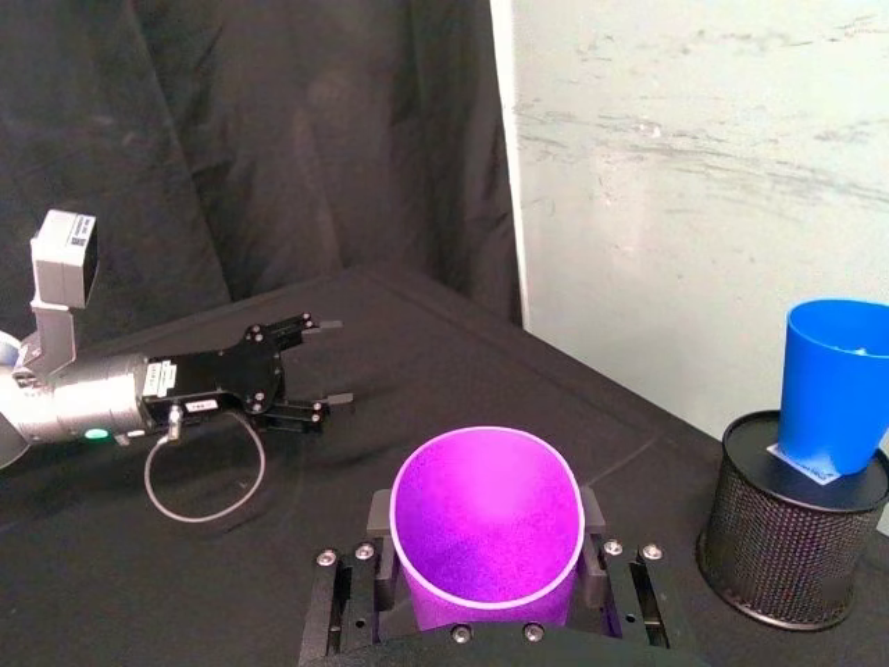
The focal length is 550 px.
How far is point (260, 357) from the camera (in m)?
0.419
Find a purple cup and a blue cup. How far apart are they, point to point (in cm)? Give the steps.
Purple cup: pixel (486, 510), depth ~ 16.8 cm
Blue cup: pixel (835, 395), depth ~ 26.9 cm
Difference in the image plane ~ 18.3 cm
Depth difference = 26.9 - 16.8 = 10.1 cm
Distance = sqrt(difference in the image plane**2 + depth difference**2) = sqrt(18.3**2 + 10.1**2) = 20.9 cm
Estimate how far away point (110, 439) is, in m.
0.544
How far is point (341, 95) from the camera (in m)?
0.781
